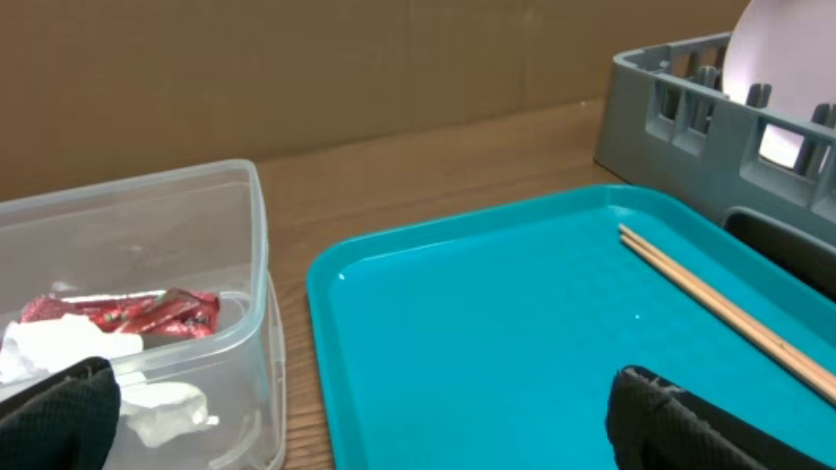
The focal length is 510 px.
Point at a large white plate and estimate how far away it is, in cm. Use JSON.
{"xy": [800, 35], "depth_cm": 41.3}
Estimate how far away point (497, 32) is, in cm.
59.1
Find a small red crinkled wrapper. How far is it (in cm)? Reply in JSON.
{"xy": [177, 313], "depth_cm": 32.9}
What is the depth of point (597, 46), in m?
0.625
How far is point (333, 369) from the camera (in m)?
0.308
